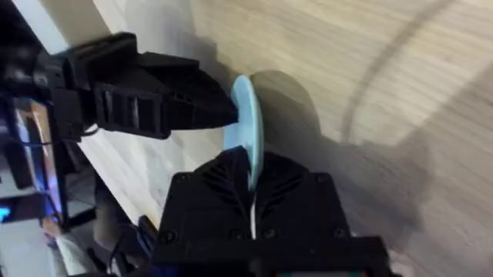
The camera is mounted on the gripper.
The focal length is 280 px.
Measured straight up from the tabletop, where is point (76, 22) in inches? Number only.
3.9

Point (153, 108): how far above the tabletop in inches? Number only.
3.1

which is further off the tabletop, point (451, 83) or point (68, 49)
point (68, 49)

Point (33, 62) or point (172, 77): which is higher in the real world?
point (33, 62)

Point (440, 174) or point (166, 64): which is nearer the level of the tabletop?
point (440, 174)

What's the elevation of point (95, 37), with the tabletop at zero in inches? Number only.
3.4

